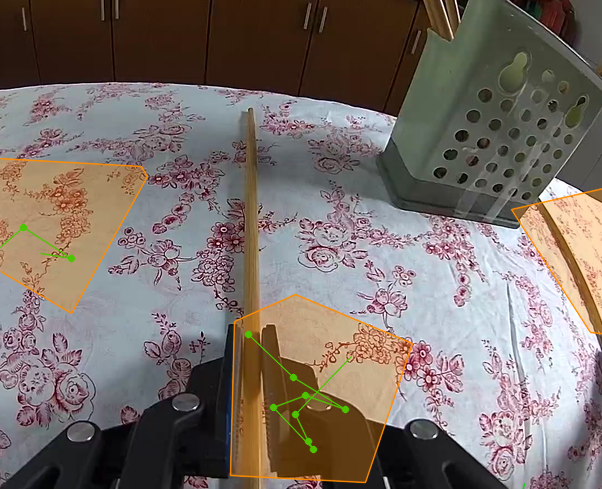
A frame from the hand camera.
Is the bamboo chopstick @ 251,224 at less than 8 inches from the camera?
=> yes
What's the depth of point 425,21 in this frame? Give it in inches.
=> 41.2
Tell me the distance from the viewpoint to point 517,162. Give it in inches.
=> 7.4
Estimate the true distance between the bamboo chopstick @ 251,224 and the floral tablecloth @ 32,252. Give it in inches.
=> 4.3
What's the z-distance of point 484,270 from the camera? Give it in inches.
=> 7.6
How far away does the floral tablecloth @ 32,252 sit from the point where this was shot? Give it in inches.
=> 4.9
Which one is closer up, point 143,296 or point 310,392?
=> point 310,392
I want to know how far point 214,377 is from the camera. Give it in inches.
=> 3.4
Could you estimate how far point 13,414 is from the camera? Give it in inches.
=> 3.1
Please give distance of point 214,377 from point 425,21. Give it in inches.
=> 55.6
